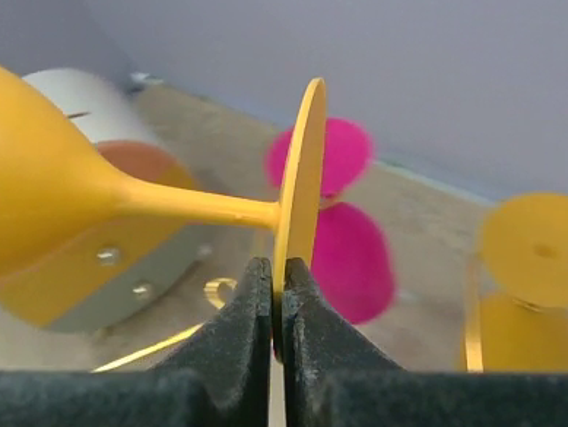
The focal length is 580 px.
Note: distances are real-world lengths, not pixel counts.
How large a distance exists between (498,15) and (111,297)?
1.574ft

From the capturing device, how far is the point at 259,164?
0.786 m

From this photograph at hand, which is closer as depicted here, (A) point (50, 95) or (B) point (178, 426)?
(B) point (178, 426)

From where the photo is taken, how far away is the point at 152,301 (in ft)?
2.308

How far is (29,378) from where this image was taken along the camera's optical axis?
35 mm

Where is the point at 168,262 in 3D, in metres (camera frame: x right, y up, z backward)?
(-0.131, -0.055, -0.650)

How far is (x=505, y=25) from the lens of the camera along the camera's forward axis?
19.20 inches

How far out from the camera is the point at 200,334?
0.096m

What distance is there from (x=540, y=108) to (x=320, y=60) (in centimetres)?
25.5

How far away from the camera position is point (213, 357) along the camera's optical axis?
0.086m

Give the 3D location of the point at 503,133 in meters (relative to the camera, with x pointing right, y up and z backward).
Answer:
(0.225, 0.082, -0.587)

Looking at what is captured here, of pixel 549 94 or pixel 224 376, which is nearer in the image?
pixel 224 376

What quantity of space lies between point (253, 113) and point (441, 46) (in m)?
0.359

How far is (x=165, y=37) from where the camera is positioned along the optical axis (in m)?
0.844

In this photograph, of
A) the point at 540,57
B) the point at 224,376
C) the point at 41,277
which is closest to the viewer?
the point at 224,376

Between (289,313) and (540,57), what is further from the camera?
(540,57)

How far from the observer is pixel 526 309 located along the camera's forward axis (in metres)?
0.352

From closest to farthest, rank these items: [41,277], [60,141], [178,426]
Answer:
1. [178,426]
2. [60,141]
3. [41,277]

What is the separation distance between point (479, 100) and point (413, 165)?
152 millimetres

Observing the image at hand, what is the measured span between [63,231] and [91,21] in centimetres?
83.6

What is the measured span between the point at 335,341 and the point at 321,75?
63.2 cm

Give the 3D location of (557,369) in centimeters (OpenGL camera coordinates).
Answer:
(17.2, -9.8, -36.0)

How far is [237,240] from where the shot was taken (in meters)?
0.721
